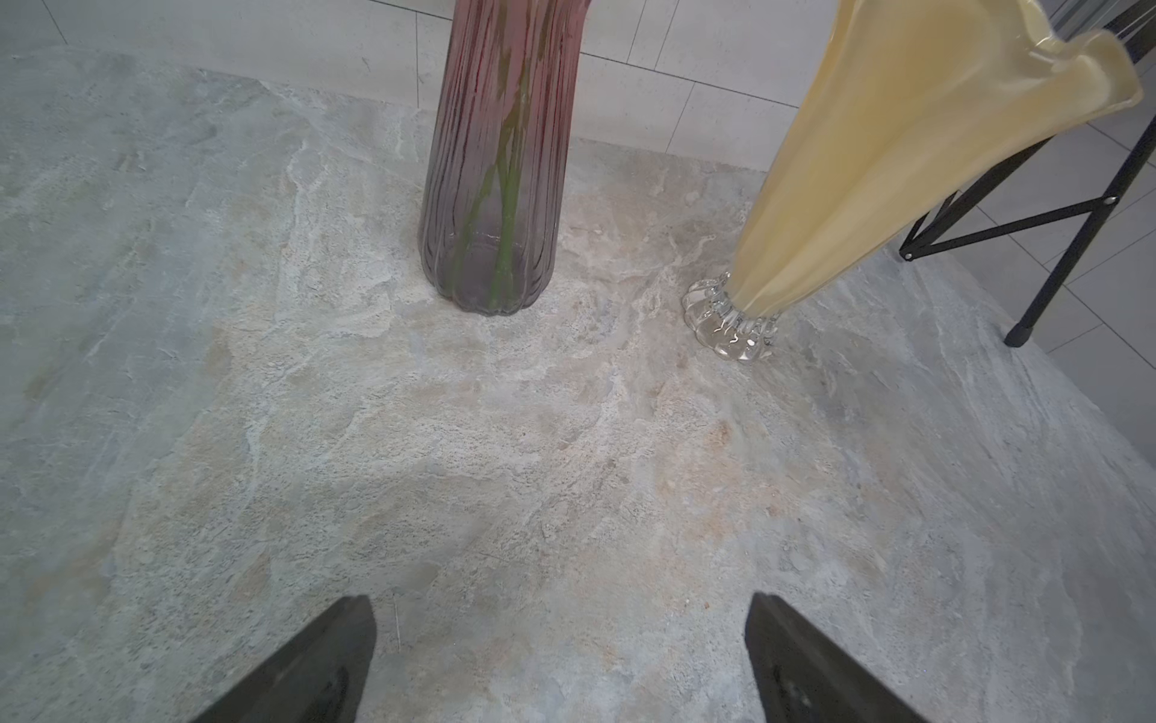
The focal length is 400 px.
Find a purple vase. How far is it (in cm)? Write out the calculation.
Pixel: (491, 206)
Endpoints: (433, 142), (565, 161)
Size in pixels = √((565 - 433)² + (161 - 142)²) = 133 px
Physical size ≈ 7.8 cm
Depth = focal length × physical size / size in pixels = 400 × 7.8 / 133 = 23.5 cm
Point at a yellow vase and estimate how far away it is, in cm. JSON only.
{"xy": [945, 81], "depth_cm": 18.6}
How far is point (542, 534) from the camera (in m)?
0.233
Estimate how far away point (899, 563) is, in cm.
28.2
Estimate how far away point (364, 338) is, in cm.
27.2
